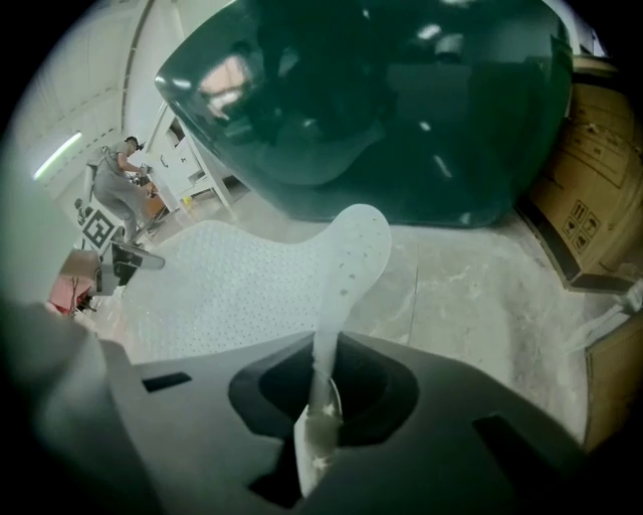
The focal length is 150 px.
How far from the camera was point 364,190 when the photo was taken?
1.040ft

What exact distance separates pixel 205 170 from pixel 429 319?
1.172m

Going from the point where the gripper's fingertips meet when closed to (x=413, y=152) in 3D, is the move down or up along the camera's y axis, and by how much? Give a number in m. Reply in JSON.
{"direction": "up", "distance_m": 0.233}

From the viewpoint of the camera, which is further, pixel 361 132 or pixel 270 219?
pixel 270 219

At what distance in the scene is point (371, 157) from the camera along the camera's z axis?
0.246m

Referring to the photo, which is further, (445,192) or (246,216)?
(246,216)

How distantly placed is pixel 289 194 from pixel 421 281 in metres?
0.382

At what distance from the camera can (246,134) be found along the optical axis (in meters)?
0.261

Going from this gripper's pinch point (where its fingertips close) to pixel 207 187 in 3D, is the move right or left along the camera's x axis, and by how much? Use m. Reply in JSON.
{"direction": "left", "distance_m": 0.778}

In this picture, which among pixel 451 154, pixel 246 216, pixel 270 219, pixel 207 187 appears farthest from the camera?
pixel 207 187

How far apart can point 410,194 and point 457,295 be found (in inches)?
8.76

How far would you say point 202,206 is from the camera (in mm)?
1124

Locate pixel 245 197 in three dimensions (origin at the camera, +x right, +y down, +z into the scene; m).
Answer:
(-0.518, -0.377, 0.872)

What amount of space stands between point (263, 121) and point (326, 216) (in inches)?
11.24

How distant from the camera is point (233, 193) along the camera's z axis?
1.044 metres

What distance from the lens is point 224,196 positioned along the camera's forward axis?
81.8cm

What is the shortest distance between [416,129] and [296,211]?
0.369m

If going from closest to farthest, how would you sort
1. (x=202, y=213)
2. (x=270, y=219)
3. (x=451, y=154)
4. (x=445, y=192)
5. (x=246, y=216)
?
(x=451, y=154), (x=445, y=192), (x=270, y=219), (x=246, y=216), (x=202, y=213)

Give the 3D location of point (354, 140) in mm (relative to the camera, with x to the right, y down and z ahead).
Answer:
(49, -205, 228)

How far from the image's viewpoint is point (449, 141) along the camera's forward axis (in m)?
0.168

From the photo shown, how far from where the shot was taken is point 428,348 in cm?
18.7

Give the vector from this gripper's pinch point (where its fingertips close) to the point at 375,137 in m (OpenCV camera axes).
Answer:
(0.090, -0.256, 0.106)

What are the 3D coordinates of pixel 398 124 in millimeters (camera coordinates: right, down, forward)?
(114, -209, 181)

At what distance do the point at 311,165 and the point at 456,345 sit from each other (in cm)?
43.0

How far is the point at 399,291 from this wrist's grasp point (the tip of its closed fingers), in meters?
0.213

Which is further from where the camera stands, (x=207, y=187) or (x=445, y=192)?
(x=207, y=187)

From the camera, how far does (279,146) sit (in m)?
0.274
